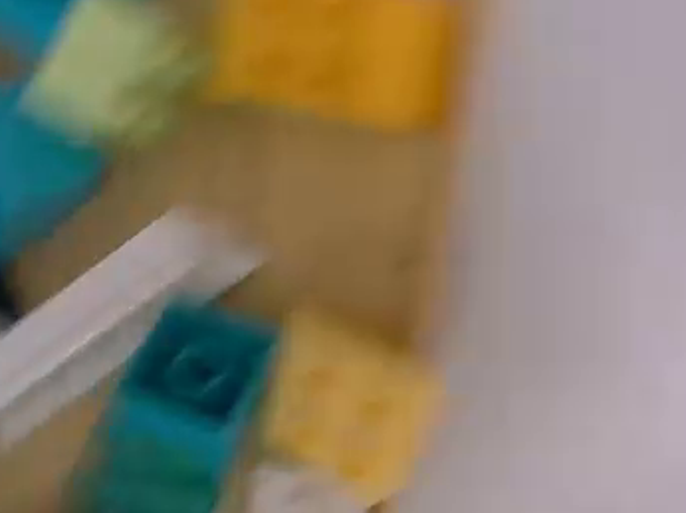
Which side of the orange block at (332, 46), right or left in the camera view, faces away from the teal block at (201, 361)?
right
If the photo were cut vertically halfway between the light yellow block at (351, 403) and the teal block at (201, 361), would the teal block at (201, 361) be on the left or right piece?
left
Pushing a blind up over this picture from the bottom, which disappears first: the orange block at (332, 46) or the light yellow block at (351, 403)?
the light yellow block
